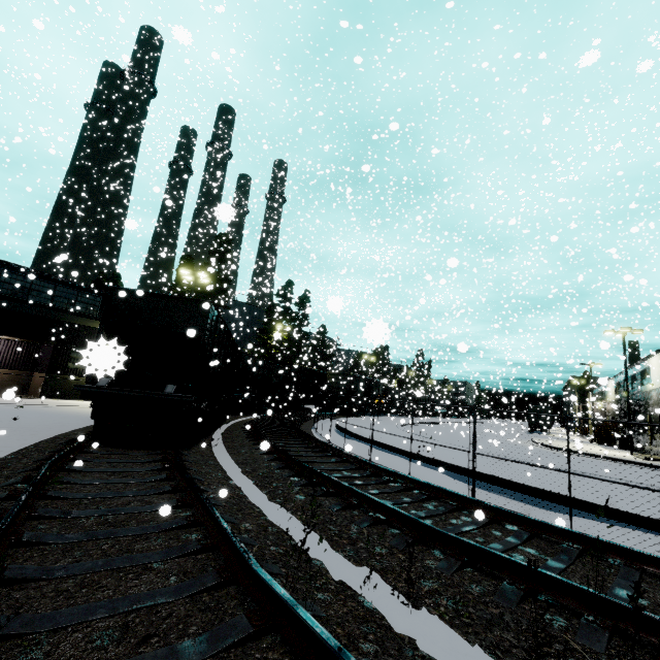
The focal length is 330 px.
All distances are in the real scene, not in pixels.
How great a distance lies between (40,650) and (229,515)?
2.79 meters

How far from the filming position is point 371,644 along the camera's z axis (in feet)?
8.67

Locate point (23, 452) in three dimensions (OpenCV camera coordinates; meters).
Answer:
(-6.97, 2.77, 7.49)

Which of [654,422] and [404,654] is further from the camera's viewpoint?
[654,422]

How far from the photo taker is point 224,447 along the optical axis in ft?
36.1

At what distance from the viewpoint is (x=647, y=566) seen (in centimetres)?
439

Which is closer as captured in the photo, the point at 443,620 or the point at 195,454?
the point at 443,620

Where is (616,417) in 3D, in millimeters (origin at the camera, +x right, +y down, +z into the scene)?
(34389, 10472, 39656)

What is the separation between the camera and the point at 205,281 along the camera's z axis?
25719 mm

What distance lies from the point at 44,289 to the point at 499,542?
2682 cm

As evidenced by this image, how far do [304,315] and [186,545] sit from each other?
45.0 metres

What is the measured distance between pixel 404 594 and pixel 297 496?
10.2 ft

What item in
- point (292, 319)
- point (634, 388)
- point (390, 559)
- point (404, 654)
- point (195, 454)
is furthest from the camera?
point (292, 319)

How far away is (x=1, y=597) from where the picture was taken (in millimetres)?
2662

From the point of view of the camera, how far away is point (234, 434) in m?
13.6

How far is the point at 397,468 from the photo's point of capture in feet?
34.4

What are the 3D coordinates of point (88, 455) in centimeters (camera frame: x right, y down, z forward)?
(-549, 284, 749)

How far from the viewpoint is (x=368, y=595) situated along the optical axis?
3.43 metres

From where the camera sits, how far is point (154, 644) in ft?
7.79

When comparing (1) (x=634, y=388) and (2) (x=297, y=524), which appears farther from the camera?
(1) (x=634, y=388)

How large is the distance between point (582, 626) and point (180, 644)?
11.3 ft

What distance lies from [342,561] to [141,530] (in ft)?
8.23

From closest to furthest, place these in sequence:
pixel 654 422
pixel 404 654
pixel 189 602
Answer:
pixel 404 654 < pixel 189 602 < pixel 654 422
